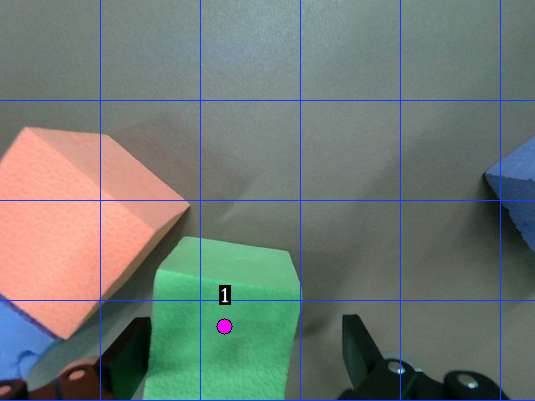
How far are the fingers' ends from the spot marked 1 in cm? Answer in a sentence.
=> The spot marked 1 sits 3.8 cm from the gripper's fingertips.
